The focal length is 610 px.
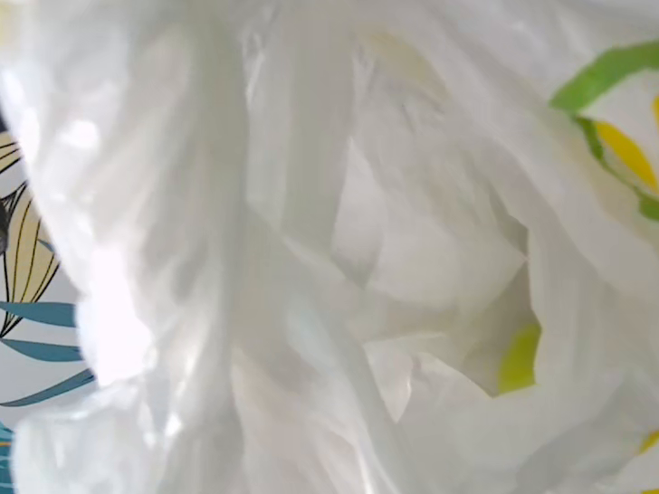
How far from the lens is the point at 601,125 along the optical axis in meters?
0.090

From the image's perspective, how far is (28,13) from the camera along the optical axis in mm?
77

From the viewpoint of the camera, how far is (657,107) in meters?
0.084

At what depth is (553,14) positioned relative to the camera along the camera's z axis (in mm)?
81
